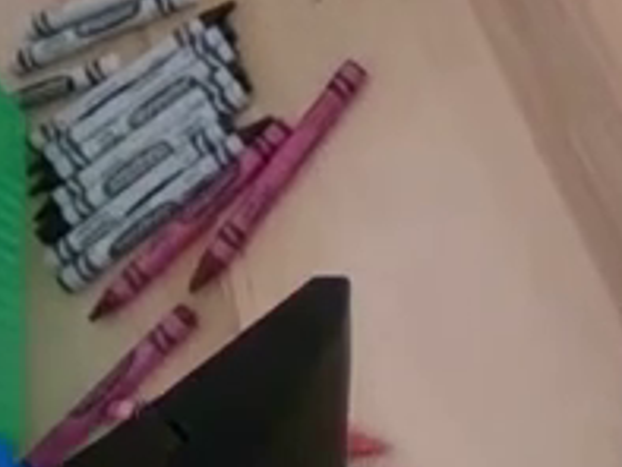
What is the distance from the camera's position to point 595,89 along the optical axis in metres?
0.31

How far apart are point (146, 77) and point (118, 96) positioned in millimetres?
12

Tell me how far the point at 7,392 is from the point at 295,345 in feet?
0.92

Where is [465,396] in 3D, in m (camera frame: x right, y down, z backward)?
(0.045, 0.046, -0.298)

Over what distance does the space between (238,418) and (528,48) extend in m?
0.27

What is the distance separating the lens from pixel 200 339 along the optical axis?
339mm

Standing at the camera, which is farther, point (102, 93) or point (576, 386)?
point (102, 93)

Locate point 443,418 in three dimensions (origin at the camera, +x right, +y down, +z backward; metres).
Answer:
(0.039, 0.053, -0.299)

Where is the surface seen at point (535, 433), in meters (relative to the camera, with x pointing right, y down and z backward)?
(0.063, 0.055, -0.287)

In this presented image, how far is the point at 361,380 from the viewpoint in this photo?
0.31m

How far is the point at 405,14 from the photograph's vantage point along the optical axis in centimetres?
34.6

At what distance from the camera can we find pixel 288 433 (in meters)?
0.07

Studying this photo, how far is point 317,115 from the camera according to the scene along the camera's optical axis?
13.37 inches

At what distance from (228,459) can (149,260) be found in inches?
11.30

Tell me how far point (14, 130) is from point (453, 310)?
177mm

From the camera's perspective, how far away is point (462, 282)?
0.31m

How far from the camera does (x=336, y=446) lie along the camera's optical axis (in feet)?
0.32

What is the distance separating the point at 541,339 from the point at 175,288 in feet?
0.41

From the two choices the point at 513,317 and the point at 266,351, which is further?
the point at 513,317

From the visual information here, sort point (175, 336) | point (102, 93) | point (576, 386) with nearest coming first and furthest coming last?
point (576, 386) < point (175, 336) < point (102, 93)

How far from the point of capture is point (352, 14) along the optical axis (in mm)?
355

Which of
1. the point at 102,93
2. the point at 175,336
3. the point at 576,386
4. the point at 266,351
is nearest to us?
the point at 266,351
